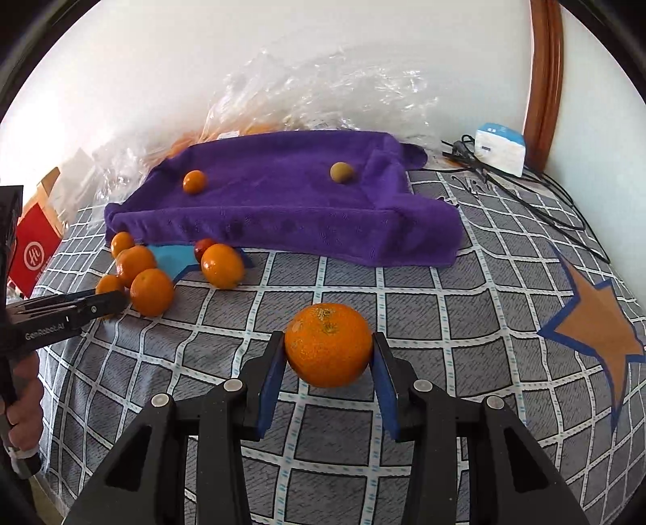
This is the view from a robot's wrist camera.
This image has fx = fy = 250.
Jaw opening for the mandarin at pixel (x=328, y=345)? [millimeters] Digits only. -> 38
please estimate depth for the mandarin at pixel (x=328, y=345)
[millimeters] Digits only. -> 98
